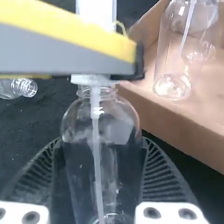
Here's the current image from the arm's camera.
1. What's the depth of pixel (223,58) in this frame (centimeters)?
24.0 centimeters.
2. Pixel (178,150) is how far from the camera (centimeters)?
19.0 centimeters, roughly.
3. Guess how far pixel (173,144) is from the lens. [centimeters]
Maybe 19.0 centimeters.
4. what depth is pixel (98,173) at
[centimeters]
Depth: 10.8 centimeters.
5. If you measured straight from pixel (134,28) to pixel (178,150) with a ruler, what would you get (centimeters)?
Looks like 12.9 centimeters.
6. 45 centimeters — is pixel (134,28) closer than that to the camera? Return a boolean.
true
